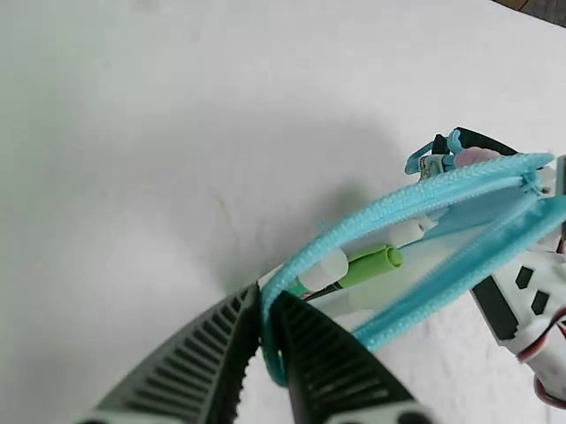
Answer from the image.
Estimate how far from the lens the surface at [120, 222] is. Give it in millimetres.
The camera is 315 mm from the surface at [120, 222].
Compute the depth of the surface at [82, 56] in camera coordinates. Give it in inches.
Around 14 in.
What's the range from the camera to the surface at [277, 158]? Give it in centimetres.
Its depth is about 34 cm.
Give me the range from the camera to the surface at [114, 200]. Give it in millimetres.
The camera is 319 mm from the surface at [114, 200].
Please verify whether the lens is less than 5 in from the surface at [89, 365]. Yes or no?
No.
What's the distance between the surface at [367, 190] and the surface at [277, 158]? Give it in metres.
About 0.08 m, straight-line.
